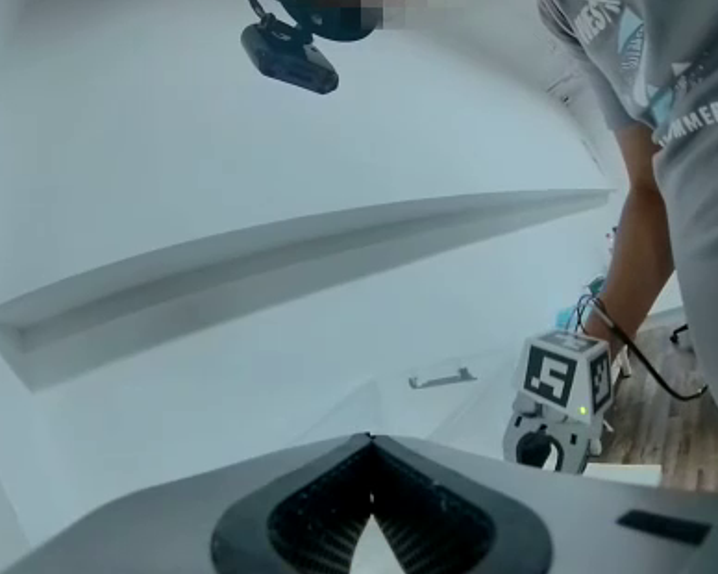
- viewer distance to the spot at [208, 189]: 0.555 m.
- distance from the spot at [115, 326] to the spot at [559, 165]: 2.451 m.
- closer to viewer the spot at [593, 258] vs the spot at [204, 65]: The spot at [204, 65].
- the spot at [530, 454] depth (from camera): 0.261 m.
- depth difference (the spot at [559, 165] farther than the spot at [115, 326]): 1.120 m.
- the spot at [593, 258] to the spot at [204, 65] straight line: 2.592 m.
